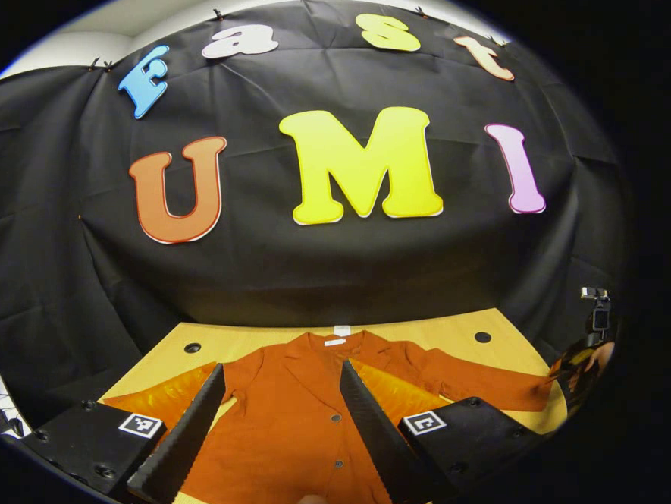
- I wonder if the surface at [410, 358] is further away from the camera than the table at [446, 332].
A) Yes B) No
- B
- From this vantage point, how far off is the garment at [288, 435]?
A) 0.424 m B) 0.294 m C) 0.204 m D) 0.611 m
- B
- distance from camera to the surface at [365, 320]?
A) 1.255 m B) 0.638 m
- B
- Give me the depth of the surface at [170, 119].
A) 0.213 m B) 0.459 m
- B
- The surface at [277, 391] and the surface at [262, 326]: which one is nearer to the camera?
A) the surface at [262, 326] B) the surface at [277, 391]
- B
